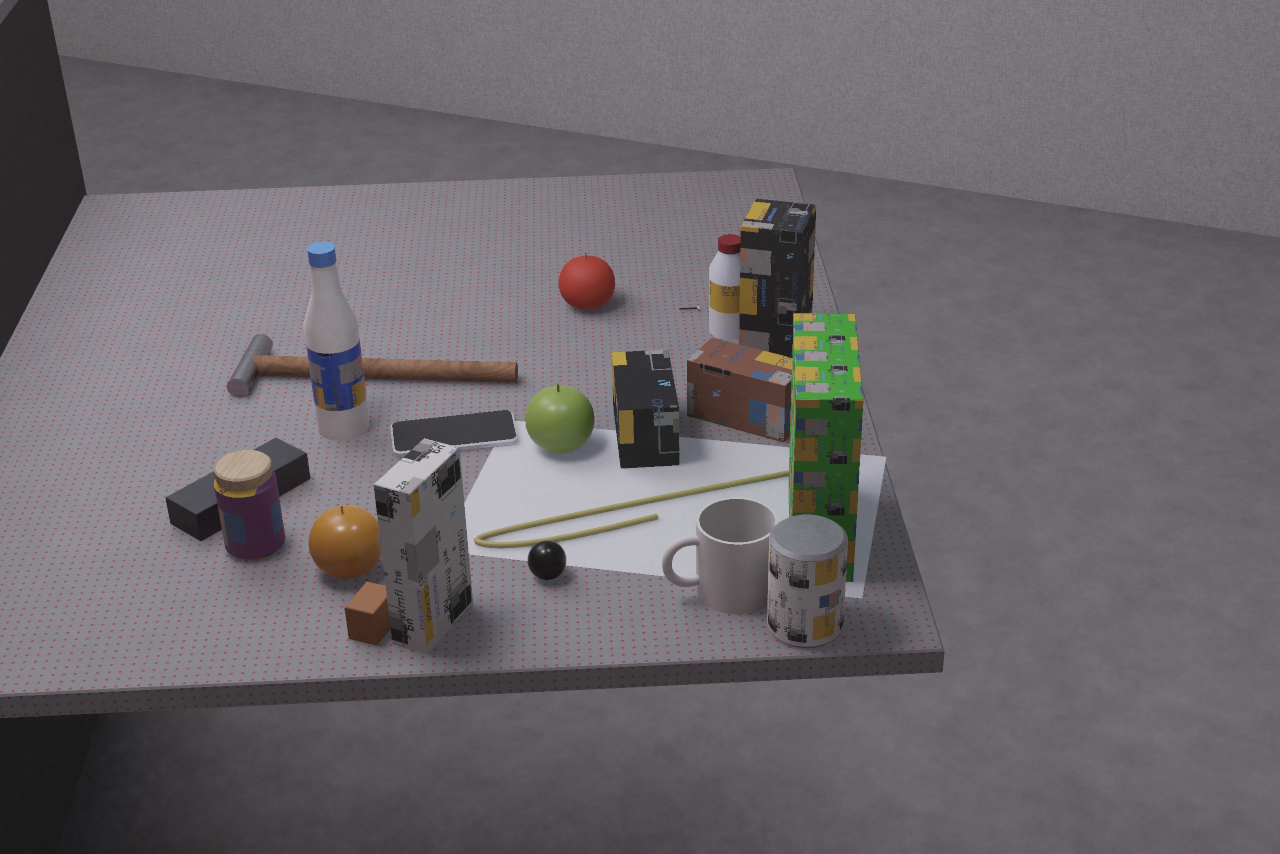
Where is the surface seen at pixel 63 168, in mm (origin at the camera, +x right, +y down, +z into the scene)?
(-823, -369, 2507)

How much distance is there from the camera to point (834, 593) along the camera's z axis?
1657mm

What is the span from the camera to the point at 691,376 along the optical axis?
2.017 meters

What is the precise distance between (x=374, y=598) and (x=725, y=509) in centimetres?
35.7

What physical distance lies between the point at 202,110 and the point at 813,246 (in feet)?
9.444

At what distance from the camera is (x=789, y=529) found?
1663 millimetres

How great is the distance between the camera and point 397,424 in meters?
2.029

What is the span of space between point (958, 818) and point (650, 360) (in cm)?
81.1

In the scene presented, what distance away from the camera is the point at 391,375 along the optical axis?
83.42 inches

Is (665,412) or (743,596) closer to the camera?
(743,596)

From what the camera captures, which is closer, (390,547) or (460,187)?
(390,547)

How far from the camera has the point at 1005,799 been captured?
238.6 centimetres

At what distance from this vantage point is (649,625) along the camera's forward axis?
172.0 cm

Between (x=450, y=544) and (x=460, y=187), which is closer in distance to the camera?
(x=450, y=544)

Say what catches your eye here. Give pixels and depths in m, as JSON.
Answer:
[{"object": "can", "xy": [806, 580], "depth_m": 1.638}, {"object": "bottle", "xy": [334, 351], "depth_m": 1.956}]

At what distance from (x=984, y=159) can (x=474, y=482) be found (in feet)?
7.792

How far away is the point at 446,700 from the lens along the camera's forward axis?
2.581 m

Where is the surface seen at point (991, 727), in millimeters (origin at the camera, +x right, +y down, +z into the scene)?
(502, 429, 2509)
